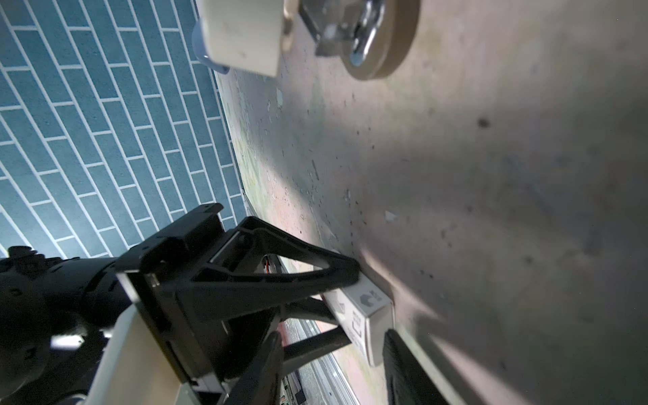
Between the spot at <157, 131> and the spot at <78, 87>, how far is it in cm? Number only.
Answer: 15
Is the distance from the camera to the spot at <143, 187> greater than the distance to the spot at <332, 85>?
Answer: yes
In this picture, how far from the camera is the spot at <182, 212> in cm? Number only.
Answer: 68
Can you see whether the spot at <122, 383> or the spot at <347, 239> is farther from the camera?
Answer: spot at <347, 239>
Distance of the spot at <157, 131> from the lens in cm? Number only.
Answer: 59
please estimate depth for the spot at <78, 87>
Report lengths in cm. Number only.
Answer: 50
